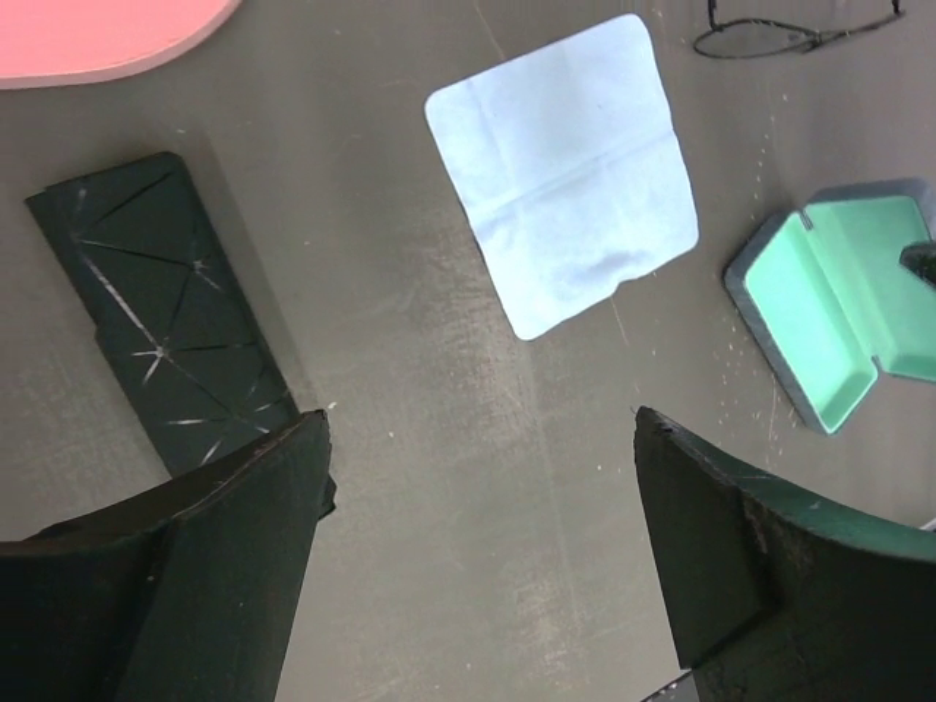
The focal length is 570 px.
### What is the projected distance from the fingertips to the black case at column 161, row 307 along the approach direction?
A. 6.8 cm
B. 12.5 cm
A.

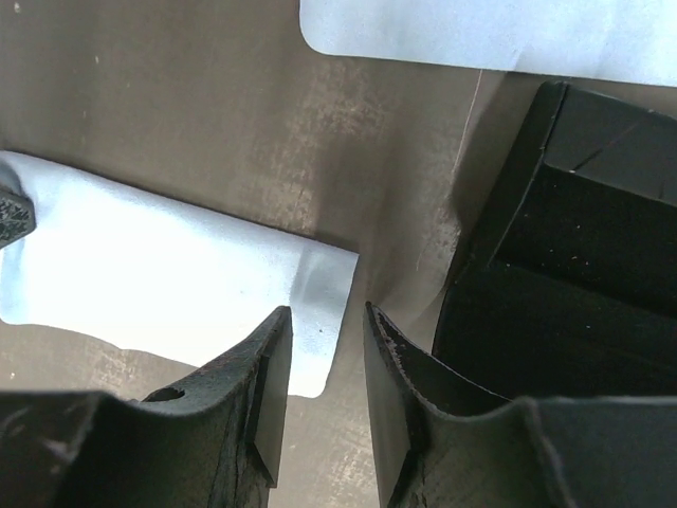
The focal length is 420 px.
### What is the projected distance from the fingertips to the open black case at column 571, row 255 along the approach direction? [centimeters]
0.7 cm

